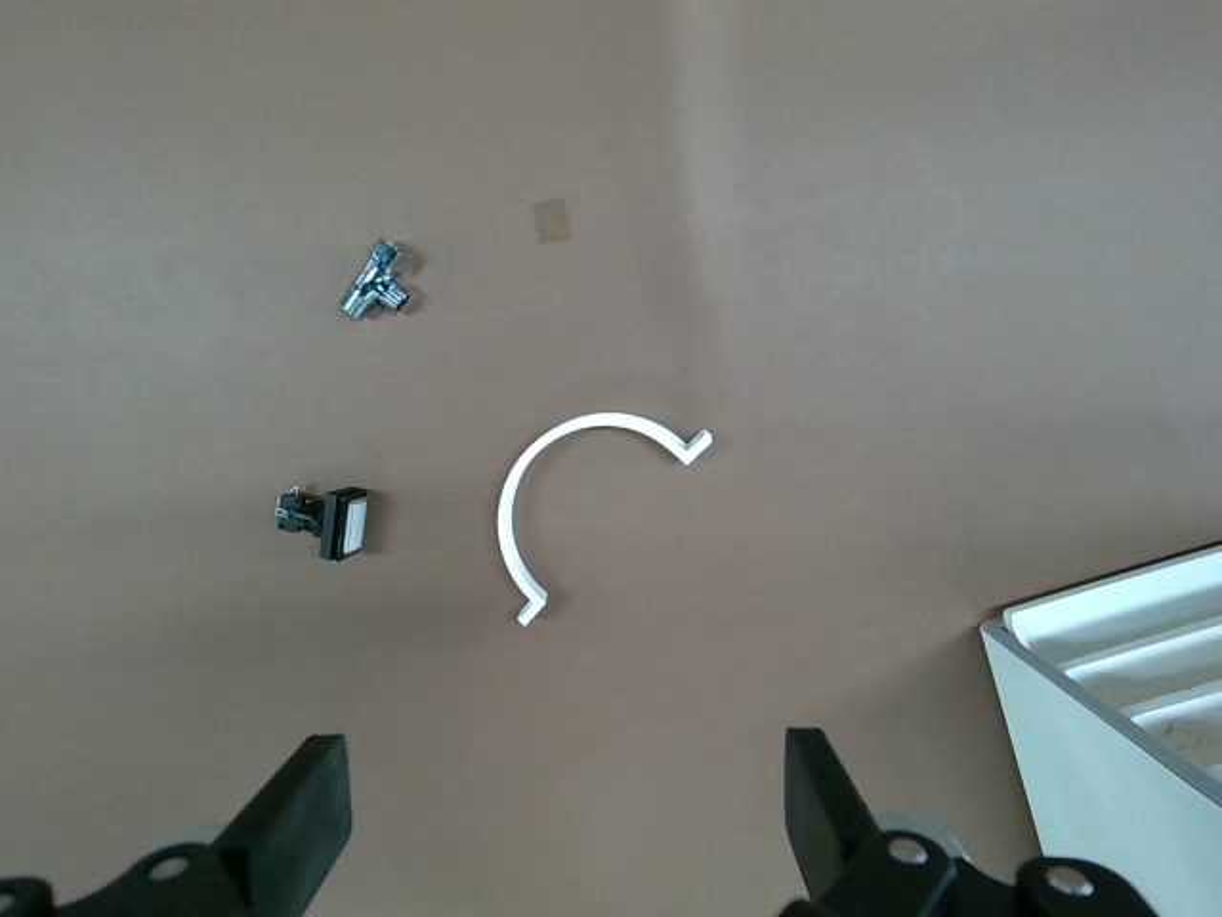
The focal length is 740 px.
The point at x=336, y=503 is 2.8 cm above the table.
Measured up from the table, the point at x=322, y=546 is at 2.9 cm.
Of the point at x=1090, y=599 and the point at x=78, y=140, the point at x=1090, y=599 is higher.
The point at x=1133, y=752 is 16.7 cm above the table.
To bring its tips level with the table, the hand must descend 39.4 cm.
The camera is 54.8 cm above the table.
